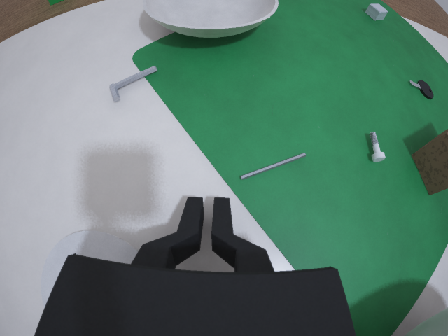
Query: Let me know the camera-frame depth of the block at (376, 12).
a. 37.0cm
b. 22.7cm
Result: b
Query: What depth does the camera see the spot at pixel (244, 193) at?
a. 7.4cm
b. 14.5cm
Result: b
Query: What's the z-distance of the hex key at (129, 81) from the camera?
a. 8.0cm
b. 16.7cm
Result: b
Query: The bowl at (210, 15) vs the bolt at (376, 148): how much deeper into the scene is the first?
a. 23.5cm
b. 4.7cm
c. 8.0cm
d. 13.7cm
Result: b
